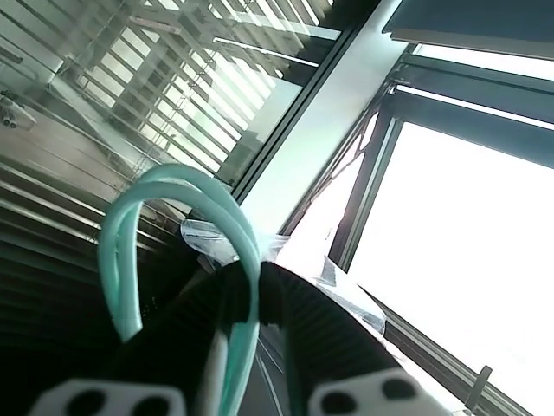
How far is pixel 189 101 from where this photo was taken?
65.0 cm

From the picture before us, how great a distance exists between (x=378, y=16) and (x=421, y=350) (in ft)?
2.34

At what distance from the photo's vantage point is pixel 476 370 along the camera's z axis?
0.76m

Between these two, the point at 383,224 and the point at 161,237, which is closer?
the point at 161,237

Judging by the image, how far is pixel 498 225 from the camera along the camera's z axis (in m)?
0.80

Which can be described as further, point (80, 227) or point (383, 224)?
point (383, 224)

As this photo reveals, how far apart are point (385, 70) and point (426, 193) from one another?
0.31 meters

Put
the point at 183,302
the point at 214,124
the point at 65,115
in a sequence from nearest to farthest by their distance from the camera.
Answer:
the point at 183,302 < the point at 65,115 < the point at 214,124

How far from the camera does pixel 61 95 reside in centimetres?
52.2

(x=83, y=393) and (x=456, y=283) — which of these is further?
(x=456, y=283)

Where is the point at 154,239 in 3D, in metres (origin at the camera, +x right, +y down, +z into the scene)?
(-0.231, 0.055, 0.683)

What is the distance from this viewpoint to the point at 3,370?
56.2 centimetres

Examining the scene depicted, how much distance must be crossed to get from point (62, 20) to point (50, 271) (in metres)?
0.35

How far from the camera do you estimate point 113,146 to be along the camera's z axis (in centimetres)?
58.8

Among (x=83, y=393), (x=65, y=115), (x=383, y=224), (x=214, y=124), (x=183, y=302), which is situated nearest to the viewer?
(x=83, y=393)

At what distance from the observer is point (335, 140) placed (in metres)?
0.88

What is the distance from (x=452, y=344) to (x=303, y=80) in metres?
0.62

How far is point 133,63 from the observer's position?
0.57m

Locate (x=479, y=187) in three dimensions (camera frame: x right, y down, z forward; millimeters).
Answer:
(415, -44, 845)

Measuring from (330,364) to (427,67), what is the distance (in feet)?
3.07

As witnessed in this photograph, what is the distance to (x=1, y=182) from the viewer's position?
0.50 m

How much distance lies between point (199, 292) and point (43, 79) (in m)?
0.52

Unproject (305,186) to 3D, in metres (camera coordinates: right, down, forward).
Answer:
(0.042, -0.047, 0.853)
